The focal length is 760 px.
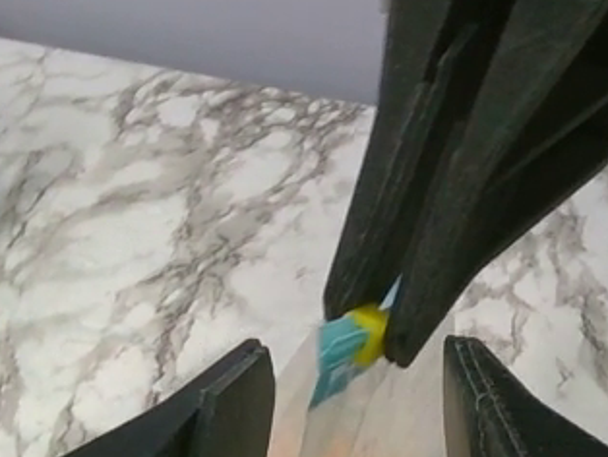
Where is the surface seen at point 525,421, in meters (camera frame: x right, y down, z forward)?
(0.029, 0.025, 0.094)

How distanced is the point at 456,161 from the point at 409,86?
1.7 cm

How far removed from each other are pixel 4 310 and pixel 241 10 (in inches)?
15.14

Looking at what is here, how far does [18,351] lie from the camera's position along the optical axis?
50.3 centimetres

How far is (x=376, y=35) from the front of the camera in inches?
28.97

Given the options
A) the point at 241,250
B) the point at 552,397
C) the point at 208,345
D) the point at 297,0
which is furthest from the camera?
the point at 297,0

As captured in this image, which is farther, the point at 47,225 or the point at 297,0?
the point at 297,0

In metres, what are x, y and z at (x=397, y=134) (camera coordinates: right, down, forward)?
(0.018, -0.017, 0.141)

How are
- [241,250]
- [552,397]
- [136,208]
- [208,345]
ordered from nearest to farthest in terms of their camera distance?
1. [552,397]
2. [208,345]
3. [241,250]
4. [136,208]

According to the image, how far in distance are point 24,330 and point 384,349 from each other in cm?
42.2

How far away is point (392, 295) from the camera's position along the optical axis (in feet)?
0.493

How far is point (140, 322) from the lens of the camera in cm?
52.3

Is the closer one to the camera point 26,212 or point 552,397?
point 552,397

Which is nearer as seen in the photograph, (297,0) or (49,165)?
(49,165)

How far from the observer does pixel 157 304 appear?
53.6 cm

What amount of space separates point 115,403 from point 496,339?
0.251 meters

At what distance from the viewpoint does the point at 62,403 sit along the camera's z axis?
0.471 meters

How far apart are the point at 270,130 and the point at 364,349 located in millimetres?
580

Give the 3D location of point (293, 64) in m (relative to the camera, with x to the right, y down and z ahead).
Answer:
(-0.009, -0.165, 0.782)

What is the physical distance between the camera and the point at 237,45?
79.1 centimetres

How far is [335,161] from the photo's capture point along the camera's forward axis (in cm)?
67.2

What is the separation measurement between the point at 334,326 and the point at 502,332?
1.322 feet

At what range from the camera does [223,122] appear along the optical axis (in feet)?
2.352
